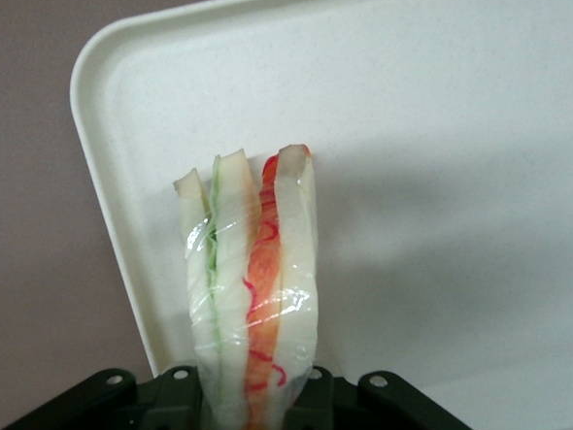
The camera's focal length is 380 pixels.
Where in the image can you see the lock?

I don't see the lock anywhere in the frame.

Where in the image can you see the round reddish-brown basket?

I can't find the round reddish-brown basket in this picture.

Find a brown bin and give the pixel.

The camera can't see the brown bin from here.

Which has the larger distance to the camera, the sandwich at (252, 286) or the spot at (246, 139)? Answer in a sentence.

Ranking the sandwich at (252, 286) and the spot at (246, 139) by depth, the farther comes out as the spot at (246, 139).

